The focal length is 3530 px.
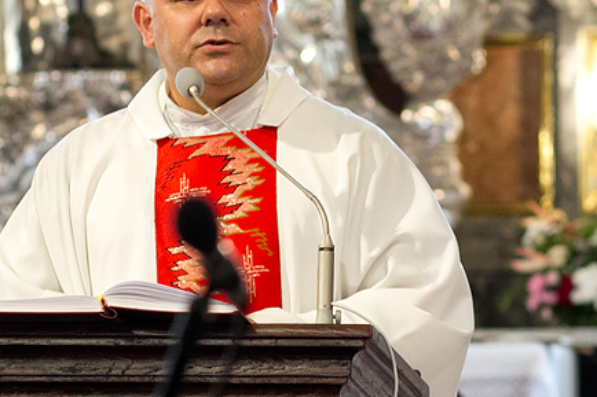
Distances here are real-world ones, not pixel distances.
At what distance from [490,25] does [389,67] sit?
3.65 feet

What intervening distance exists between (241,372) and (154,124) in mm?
1970

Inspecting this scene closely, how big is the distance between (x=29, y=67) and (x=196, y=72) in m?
9.30

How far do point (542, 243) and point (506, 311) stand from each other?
810 millimetres

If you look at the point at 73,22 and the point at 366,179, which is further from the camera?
the point at 73,22

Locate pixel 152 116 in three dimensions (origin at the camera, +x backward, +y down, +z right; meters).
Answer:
(-6.94, -0.16, -0.29)

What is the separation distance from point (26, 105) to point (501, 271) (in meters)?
2.47

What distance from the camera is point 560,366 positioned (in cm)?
1261

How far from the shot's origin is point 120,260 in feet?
22.2

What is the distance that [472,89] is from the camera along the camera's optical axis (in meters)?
16.5

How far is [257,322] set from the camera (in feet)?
17.6

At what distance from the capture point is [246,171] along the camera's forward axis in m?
6.89

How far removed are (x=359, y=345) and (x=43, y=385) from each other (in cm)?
47

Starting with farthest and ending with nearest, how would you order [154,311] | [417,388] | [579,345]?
[579,345] → [417,388] → [154,311]

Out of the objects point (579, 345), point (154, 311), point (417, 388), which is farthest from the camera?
point (579, 345)

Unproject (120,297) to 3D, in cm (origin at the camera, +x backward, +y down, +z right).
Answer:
(-488, 14, -25)

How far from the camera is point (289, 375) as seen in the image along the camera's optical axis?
4.97 m

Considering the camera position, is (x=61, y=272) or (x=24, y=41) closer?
(x=61, y=272)

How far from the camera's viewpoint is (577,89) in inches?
638

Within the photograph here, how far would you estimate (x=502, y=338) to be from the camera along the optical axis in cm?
1344

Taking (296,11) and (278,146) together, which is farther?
(296,11)

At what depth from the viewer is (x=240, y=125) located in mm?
6856

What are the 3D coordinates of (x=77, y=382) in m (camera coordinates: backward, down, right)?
(-5.06, 0.26, -0.32)
